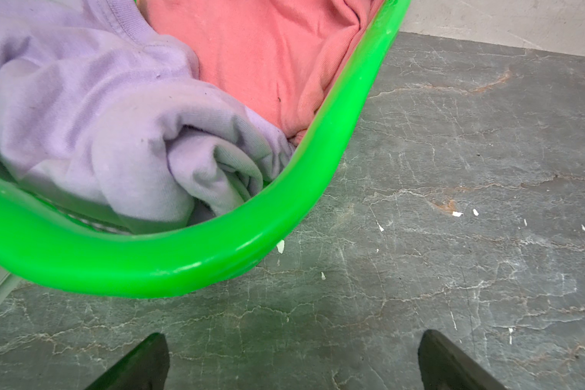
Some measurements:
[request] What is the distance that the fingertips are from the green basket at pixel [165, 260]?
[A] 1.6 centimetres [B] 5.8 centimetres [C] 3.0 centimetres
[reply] B
